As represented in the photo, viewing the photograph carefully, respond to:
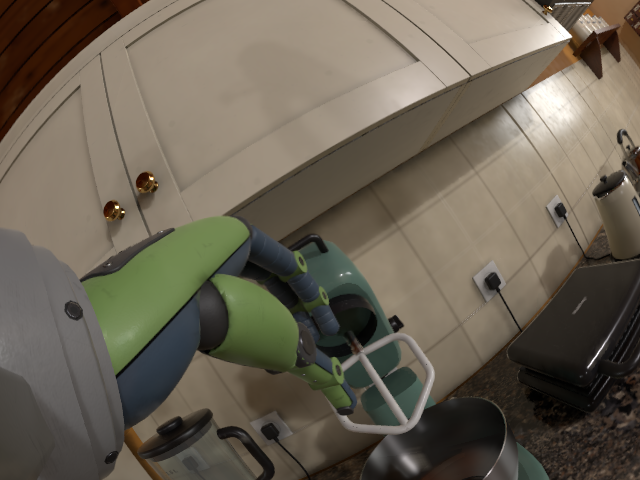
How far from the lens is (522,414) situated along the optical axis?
36.6cm

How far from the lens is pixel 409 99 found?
38.8 cm

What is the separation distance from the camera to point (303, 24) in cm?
43.1

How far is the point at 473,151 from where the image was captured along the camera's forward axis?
72.2 cm

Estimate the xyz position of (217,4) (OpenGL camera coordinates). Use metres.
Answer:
(-0.236, 0.543, -0.455)

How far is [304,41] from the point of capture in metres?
0.42

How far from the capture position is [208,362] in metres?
0.65

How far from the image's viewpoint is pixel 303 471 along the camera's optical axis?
0.59 meters

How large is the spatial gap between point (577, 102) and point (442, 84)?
42.16 inches

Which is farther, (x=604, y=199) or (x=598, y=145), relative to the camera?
(x=598, y=145)

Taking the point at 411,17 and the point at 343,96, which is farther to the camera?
the point at 411,17

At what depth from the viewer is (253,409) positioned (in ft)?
2.05

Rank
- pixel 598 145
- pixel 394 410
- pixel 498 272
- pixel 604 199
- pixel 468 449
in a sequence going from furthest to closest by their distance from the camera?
pixel 598 145 > pixel 498 272 > pixel 604 199 > pixel 468 449 > pixel 394 410

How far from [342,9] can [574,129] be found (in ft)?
3.38

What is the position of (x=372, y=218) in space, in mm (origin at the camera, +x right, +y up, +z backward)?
(132, 54, -696)

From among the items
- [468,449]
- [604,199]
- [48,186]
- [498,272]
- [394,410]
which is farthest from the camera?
[498,272]

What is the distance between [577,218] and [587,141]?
398 millimetres

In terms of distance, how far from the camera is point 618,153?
28.53 inches

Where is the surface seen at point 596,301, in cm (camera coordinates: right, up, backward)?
(50.0, -11.1, -32.2)

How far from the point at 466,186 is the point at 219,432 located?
801 mm

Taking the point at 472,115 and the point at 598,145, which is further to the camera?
the point at 598,145

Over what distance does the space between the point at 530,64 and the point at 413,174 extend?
1.581ft

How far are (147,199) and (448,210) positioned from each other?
27.17 inches
